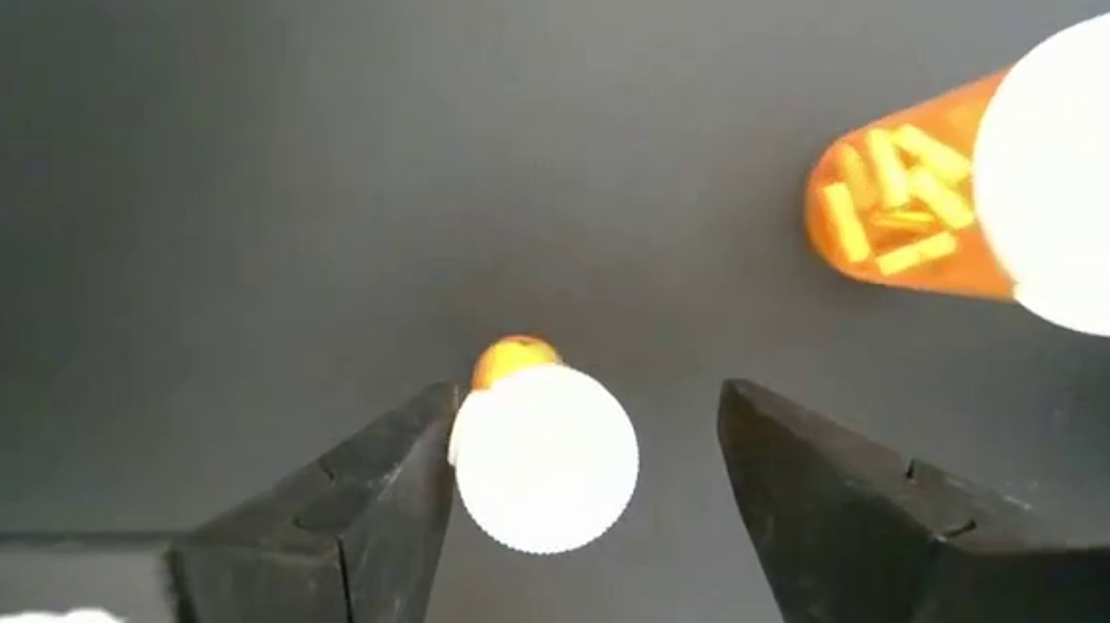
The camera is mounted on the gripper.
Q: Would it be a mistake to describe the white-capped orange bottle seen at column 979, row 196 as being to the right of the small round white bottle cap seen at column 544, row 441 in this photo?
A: No
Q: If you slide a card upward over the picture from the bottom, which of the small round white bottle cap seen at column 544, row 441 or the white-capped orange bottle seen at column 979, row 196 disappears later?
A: The white-capped orange bottle
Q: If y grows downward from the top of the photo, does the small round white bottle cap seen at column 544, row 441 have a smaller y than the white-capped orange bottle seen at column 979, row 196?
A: No
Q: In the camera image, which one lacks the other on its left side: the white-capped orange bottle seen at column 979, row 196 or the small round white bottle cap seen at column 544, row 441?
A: The small round white bottle cap
